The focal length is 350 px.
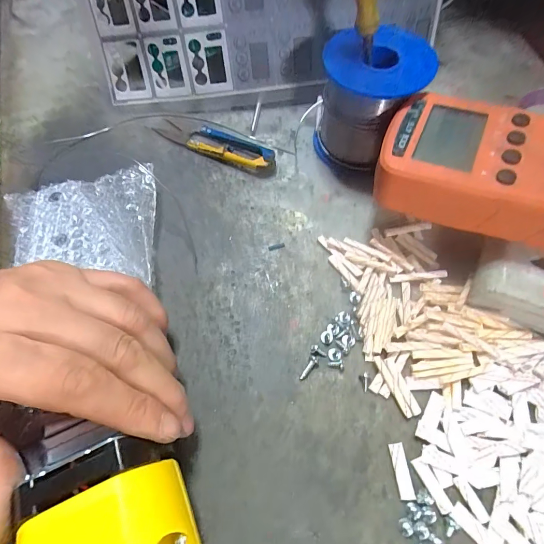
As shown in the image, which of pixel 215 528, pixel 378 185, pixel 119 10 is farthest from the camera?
pixel 119 10

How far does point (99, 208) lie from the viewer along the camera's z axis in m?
0.215

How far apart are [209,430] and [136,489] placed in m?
0.051

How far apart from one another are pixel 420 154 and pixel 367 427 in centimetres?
14.2

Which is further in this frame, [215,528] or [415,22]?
[415,22]

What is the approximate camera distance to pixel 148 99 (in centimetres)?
27.1

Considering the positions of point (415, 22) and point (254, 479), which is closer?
point (254, 479)

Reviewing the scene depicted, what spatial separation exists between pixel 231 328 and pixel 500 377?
14.2 centimetres

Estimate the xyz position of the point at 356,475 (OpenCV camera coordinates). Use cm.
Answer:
(4.0, 9.6, 16.3)

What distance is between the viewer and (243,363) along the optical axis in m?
0.187

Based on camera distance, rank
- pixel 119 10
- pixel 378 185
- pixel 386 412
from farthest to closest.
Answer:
pixel 119 10 > pixel 378 185 > pixel 386 412

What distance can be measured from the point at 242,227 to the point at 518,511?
0.200 metres

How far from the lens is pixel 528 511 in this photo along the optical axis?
153mm

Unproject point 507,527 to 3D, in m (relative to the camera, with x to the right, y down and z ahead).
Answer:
(0.102, 0.111, 0.150)

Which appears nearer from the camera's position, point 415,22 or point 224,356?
point 224,356

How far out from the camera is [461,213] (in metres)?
0.179

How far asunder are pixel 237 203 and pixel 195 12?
132 millimetres

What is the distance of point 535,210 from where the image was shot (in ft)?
0.529

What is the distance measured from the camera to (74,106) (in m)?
0.280

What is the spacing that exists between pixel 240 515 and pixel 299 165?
0.700 ft

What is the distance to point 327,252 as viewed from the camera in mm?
216

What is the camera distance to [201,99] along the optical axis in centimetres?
26.8

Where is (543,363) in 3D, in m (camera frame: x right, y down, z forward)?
(0.139, 0.047, 0.178)
